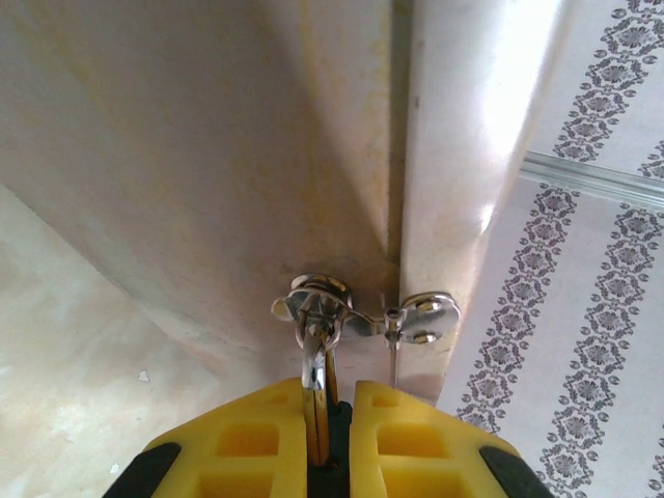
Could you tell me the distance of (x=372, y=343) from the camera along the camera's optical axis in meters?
0.09

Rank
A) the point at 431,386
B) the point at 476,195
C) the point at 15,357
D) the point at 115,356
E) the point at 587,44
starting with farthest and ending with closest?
the point at 587,44, the point at 115,356, the point at 15,357, the point at 431,386, the point at 476,195

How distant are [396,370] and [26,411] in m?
0.15

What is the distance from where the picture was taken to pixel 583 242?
2.343 ft

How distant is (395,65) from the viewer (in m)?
0.04

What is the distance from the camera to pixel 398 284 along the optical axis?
0.07 m

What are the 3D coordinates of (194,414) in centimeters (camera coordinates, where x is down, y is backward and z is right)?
(11.0, -27.4, -8.8)

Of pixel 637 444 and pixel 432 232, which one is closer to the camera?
pixel 432 232

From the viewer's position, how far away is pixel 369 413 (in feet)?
0.24

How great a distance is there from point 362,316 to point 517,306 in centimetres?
70.9

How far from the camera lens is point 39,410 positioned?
16.6 centimetres

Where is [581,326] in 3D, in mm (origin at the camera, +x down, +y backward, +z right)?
(122, -669, 424)

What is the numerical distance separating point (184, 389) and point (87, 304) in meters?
0.11

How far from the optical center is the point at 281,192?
64mm

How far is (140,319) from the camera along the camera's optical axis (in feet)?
0.66

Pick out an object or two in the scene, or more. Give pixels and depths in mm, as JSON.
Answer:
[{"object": "thin silver shackle", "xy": [312, 358], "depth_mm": 72}]

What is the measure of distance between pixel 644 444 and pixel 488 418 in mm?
215

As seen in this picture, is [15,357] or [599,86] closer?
[15,357]
